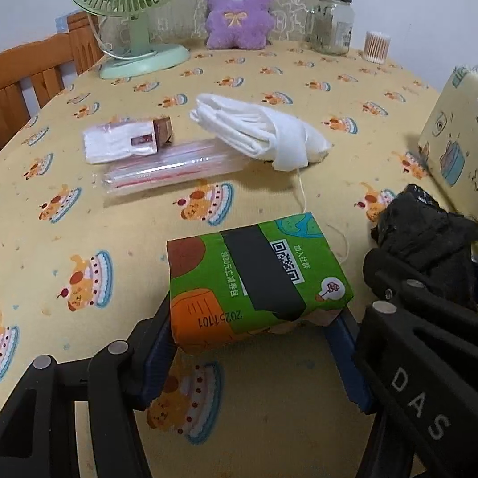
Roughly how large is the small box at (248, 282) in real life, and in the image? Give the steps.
Real size ≈ 6.8 cm
Endpoints: (170, 298), (338, 264)
Size in pixels = √((338 - 170)² + (298 - 264)²) = 171 px
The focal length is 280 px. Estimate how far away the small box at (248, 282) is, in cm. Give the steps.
Depth = focal length · real size / size in pixels = 280 · 6.8 / 171 = 11.1 cm
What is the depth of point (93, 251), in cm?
14.3
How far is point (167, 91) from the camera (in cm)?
30.6
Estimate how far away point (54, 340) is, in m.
0.10
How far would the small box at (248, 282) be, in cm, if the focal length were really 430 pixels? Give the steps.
Depth = focal length · real size / size in pixels = 430 · 6.8 / 171 = 17.1 cm
